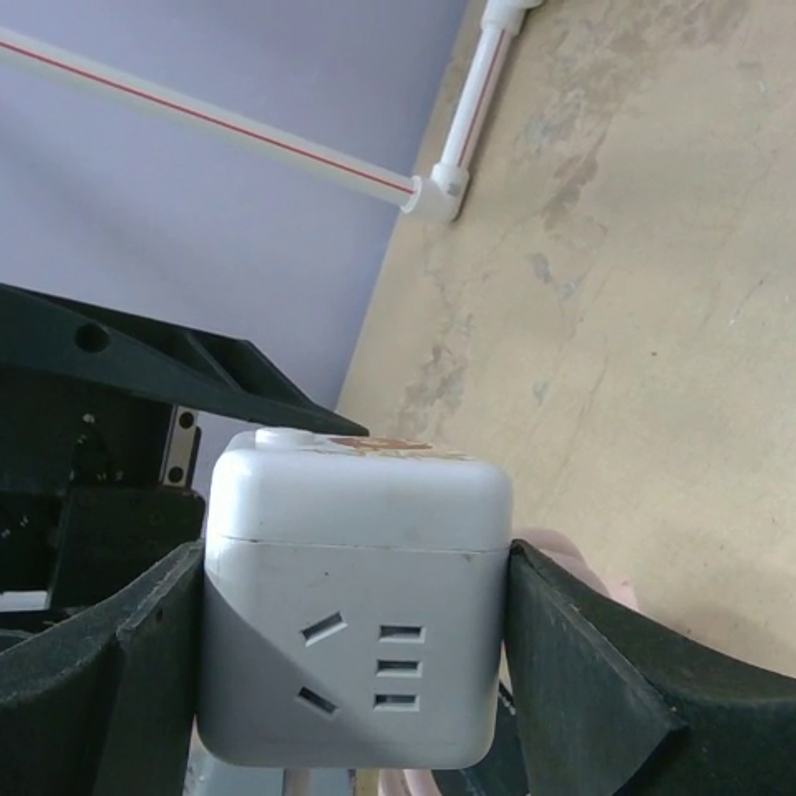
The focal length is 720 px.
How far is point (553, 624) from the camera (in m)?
0.095
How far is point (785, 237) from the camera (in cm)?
34.3
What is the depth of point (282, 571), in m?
0.113
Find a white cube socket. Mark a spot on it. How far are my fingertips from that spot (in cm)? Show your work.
Where the fingertips would meet: pixel (357, 535), depth ≈ 14.8 cm
White cube socket: pixel (355, 521), depth ≈ 11.4 cm
Ahead = object depth - fingertip depth = 11.4 - 14.8 = -3.4 cm
Right of the fingertips ≈ 0.0 cm
Down from the fingertips ≈ -0.8 cm
Total distance = √(ahead² + right² + down²) = √((-3.4)² + 0.0² + (-0.8)²) = 3.5 cm
